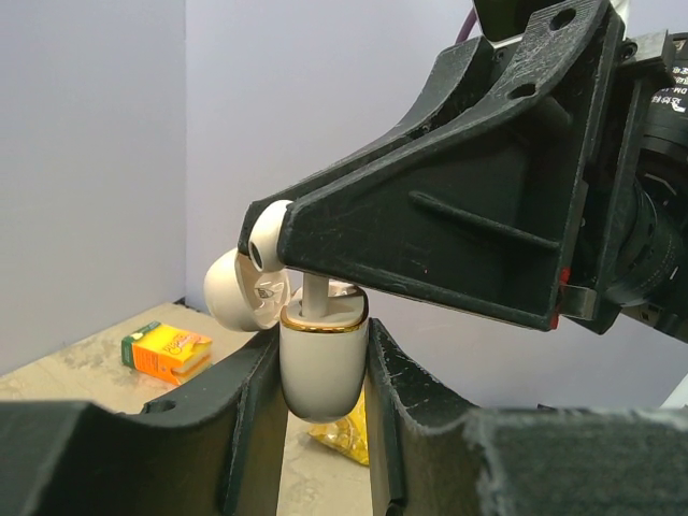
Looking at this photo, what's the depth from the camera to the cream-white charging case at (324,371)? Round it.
Roughly 10 centimeters from the viewpoint.
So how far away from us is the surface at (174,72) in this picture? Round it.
75 centimeters.
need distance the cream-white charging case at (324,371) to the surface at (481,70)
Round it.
12 centimeters or so.
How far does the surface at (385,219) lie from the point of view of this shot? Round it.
Maybe 10 centimeters.
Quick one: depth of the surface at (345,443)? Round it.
Maybe 54 centimeters.
